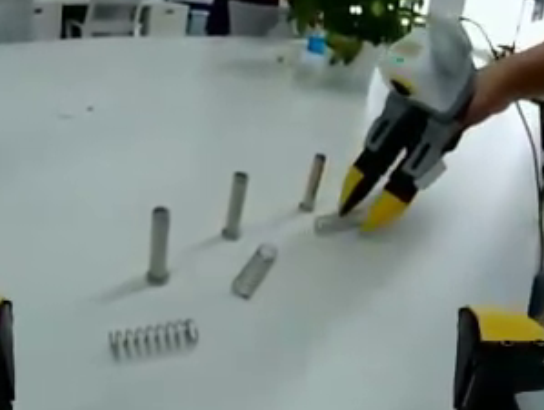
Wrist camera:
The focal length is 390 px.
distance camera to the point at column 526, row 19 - 3036 mm
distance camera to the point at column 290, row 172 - 453 mm
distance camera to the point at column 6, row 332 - 86 mm
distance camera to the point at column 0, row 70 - 601 mm
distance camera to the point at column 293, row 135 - 558 mm
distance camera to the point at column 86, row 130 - 447 mm
